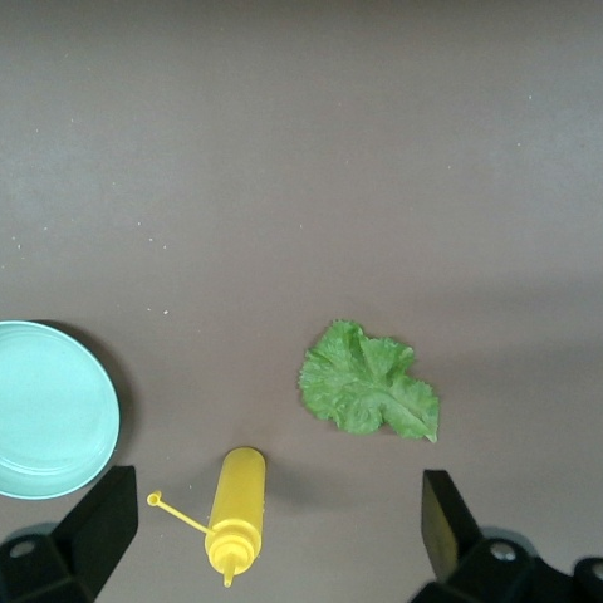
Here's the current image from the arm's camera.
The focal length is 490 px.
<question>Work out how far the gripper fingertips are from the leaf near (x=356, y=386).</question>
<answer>It's 14.2 inches.</answer>
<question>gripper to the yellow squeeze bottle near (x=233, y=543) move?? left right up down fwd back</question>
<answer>Roughly 2.2 inches to the left, 6.4 inches down and 8.5 inches forward.</answer>
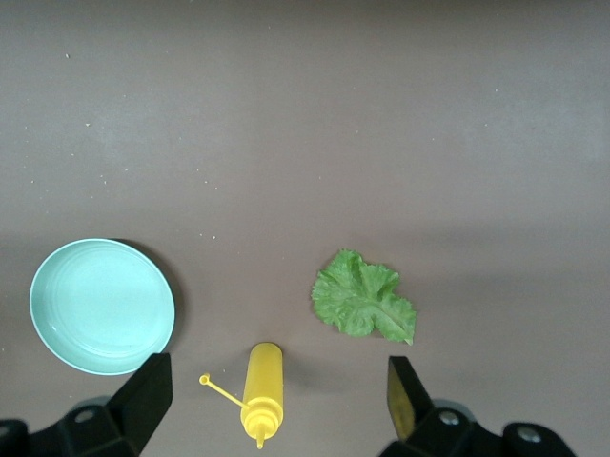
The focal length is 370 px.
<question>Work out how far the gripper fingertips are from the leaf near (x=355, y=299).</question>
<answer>It's 14.5 inches.</answer>
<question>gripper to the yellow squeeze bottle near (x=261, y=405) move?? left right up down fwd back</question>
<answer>Roughly 1.5 inches to the left, 6.3 inches down and 8.9 inches forward.</answer>
